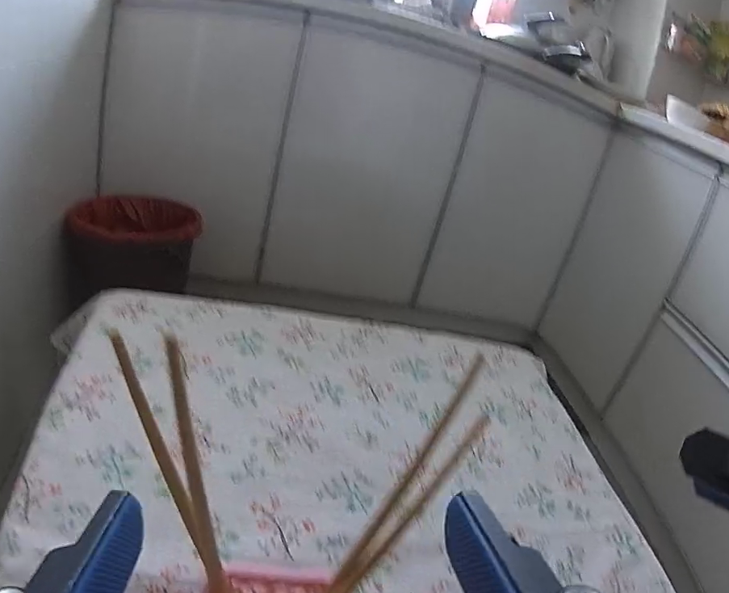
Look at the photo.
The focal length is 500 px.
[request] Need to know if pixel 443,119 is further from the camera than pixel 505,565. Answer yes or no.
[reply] yes
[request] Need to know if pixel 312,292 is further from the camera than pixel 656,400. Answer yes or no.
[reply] yes
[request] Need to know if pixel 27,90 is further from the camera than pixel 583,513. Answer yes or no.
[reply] yes
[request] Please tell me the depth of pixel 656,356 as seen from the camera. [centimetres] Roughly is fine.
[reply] 95 cm
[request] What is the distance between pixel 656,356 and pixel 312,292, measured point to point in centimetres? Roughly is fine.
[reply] 83 cm
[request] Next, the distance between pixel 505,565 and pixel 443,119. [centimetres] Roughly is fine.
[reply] 110 cm
